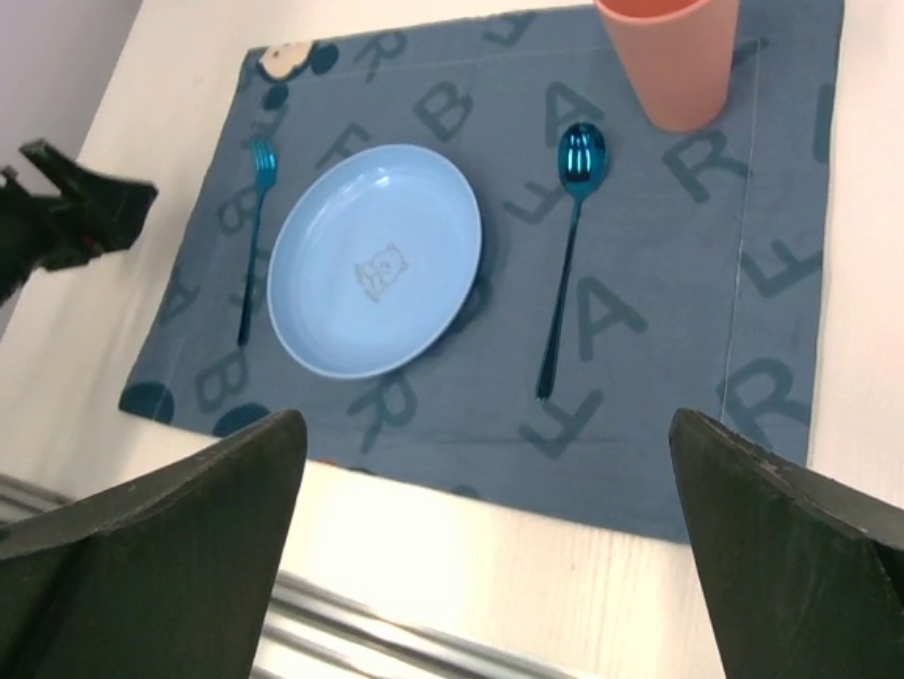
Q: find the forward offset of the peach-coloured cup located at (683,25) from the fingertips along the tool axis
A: That'd be 10.7 inches.
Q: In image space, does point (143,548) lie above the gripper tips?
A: No.
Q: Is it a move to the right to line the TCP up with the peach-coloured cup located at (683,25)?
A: Yes
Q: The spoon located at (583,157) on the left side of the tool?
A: No
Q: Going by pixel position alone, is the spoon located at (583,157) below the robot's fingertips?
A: No.
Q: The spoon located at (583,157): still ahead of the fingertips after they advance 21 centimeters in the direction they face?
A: Yes
